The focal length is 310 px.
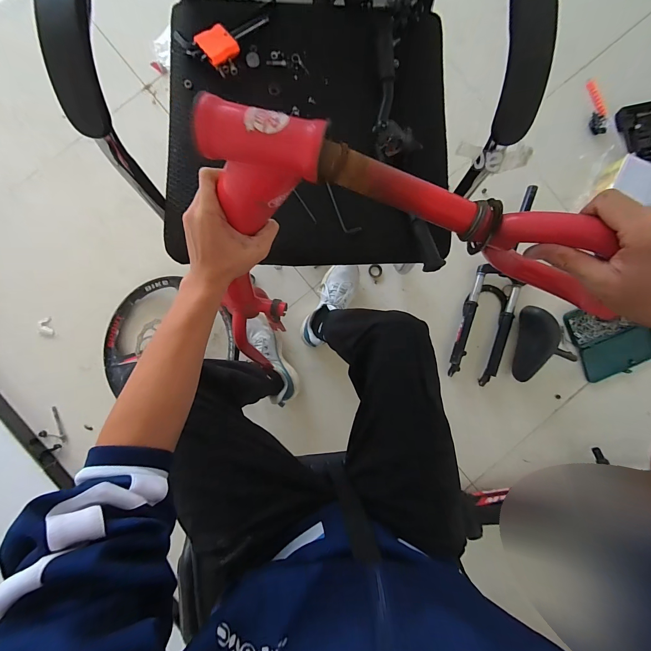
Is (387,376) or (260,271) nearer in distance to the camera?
(387,376)

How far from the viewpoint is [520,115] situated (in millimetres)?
371

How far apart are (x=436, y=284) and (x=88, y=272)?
1.070m

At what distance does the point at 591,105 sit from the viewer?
986 millimetres

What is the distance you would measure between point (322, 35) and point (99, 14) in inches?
42.51

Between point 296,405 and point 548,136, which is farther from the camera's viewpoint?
point 548,136

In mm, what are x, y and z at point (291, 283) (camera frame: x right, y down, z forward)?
(-108, -134, 983)

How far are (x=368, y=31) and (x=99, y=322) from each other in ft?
3.322

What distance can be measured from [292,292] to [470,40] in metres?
0.834

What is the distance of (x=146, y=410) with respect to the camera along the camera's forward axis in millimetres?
304

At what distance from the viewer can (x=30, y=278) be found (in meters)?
0.948

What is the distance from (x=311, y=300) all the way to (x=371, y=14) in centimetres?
64.5

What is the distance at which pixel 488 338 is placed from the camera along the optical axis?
0.977m

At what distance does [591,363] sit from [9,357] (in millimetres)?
1791

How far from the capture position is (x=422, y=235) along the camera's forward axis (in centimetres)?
49.0

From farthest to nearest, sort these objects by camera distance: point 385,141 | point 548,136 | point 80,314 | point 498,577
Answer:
point 548,136, point 80,314, point 498,577, point 385,141

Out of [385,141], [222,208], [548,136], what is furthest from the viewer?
[548,136]

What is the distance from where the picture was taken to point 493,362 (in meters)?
0.961

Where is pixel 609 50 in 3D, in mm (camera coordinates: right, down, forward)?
(916, -889, 1005)

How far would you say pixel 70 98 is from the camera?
341 mm

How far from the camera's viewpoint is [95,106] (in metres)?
0.347

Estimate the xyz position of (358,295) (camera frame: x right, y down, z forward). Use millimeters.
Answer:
(104, -96, 984)
